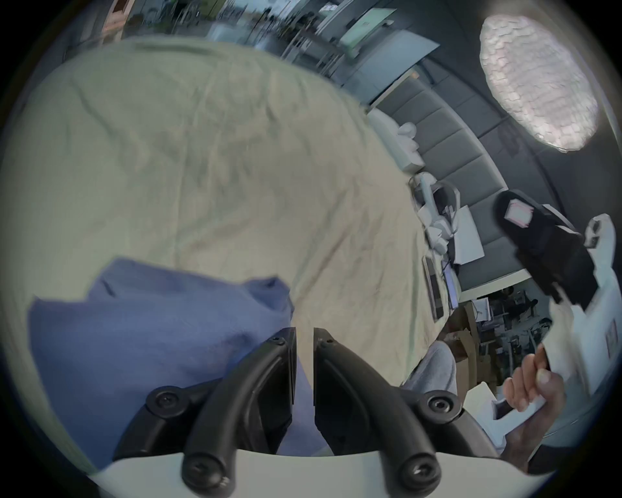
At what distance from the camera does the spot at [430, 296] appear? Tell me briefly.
Somewhere near 14.4 inches.
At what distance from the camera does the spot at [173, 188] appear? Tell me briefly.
Somewhere near 5.6 inches.
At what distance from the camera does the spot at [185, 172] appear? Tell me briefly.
Somewhere near 6.0 inches.
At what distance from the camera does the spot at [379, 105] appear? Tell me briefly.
Somewhere near 32.8 inches.
